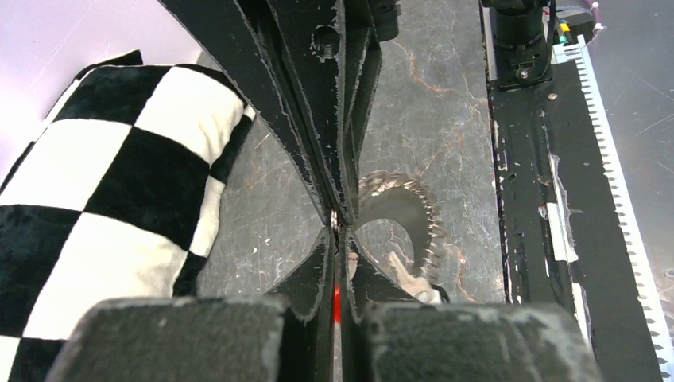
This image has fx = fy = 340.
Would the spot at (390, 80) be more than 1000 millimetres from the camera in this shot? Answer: no
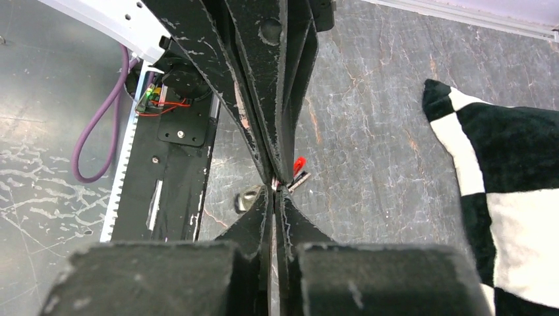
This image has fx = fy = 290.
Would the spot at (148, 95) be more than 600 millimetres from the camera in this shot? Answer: no
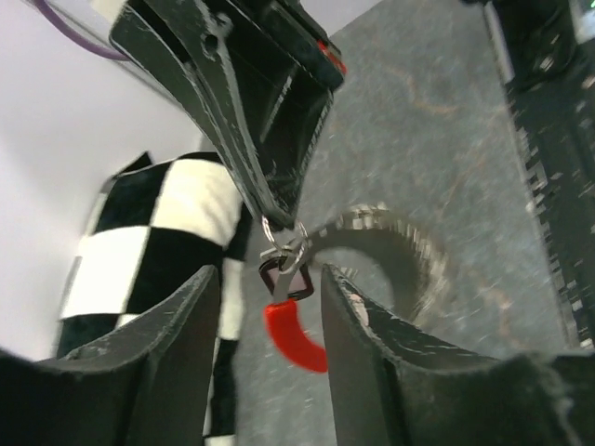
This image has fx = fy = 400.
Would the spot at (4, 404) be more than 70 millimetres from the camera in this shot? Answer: no
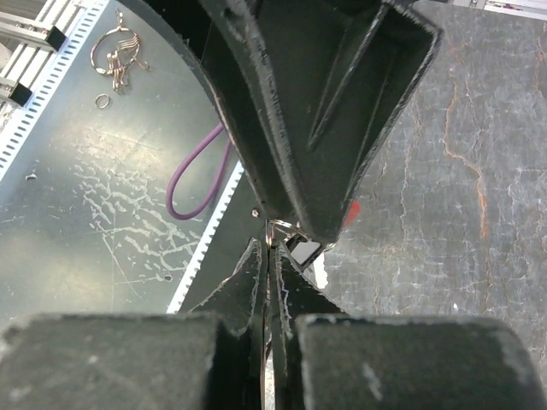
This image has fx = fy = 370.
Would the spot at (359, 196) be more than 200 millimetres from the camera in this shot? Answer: yes
